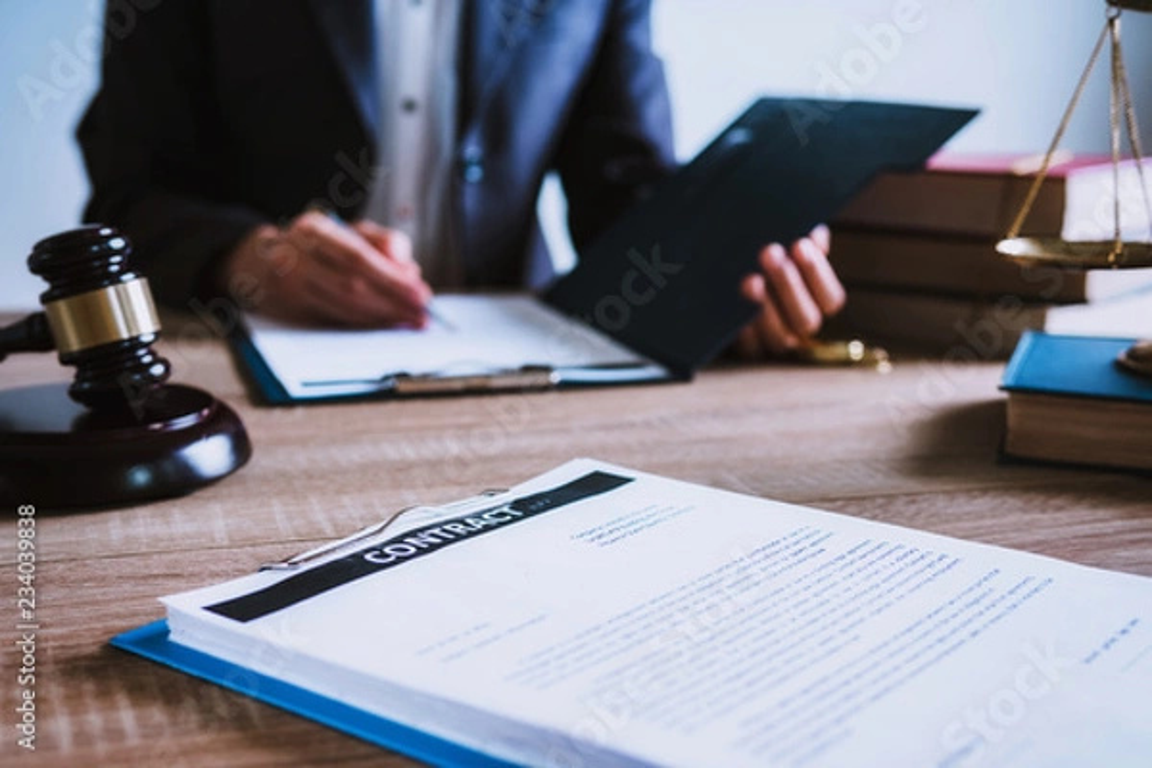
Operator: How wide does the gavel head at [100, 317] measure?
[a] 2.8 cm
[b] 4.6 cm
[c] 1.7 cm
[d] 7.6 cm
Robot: b
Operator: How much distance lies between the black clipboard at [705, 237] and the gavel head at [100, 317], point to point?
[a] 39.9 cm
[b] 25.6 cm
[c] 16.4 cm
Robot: a
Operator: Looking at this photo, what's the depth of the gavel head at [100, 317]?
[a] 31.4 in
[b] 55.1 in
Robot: a
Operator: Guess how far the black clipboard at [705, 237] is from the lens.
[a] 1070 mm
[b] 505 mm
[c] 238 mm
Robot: a
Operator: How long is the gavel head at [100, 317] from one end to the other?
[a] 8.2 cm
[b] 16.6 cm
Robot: a
